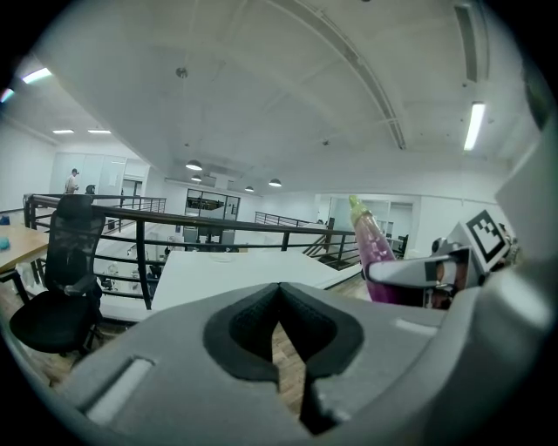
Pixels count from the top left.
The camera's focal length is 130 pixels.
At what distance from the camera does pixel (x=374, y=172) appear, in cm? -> Around 398.9 cm
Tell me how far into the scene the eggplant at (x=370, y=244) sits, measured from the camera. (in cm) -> Around 15.5 cm
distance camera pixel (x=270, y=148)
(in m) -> Around 4.539 m
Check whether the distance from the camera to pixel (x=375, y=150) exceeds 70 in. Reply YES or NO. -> YES
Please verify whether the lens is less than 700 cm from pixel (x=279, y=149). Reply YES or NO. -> YES
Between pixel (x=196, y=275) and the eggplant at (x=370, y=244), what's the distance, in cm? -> Around 77.1 cm
